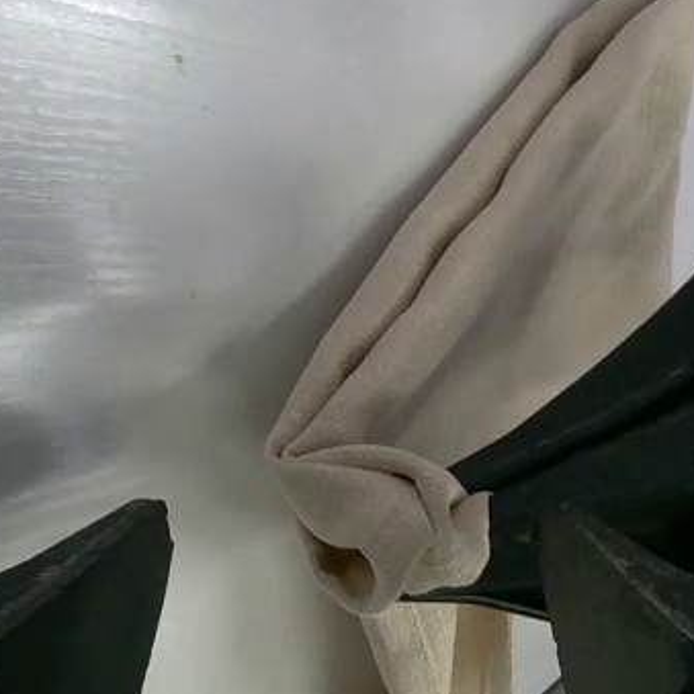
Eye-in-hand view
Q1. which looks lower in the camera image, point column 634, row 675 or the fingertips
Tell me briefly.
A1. In the camera image, point column 634, row 675 appears lower than the fingertips.

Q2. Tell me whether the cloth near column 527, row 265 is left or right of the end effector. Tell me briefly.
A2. Looks like right.

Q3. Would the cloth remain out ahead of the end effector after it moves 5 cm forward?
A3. Yes.

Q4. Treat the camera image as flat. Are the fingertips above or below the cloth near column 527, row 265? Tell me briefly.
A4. The fingertips appear below the cloth near column 527, row 265 in the camera image.

